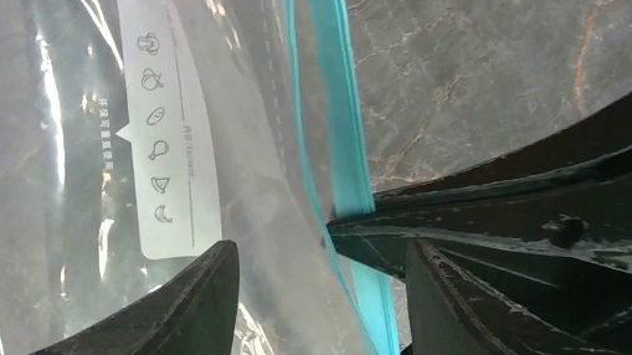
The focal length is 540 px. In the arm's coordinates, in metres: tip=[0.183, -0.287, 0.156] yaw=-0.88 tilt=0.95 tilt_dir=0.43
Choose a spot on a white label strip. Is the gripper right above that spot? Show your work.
White label strip: pixel (167, 135)
Where the gripper would land: (229, 226)
Gap right in the picture: about -0.032 m
Gap up in the picture: about 0.047 m
Picture right, in the arm's axes = (cos(yaw), sin(yaw)) = (cos(-0.88), sin(-0.88)) = (0.637, -0.771)
Picture up, in the arm's axes = (-sin(yaw), cos(yaw)) = (0.771, 0.637)
Move = gap right * picture right + gap up * picture up = -0.032 * (0.637, -0.771) + 0.047 * (0.771, 0.637) = (0.016, 0.055) m
Goal = tip + move = (0.183, -0.287) + (0.016, 0.055) = (0.199, -0.232) m
Distance to move = sqrt(0.016^2 + 0.055^2) = 0.057 m
Lined up (within 0.02 m)? 0.057 >= 0.02, so no
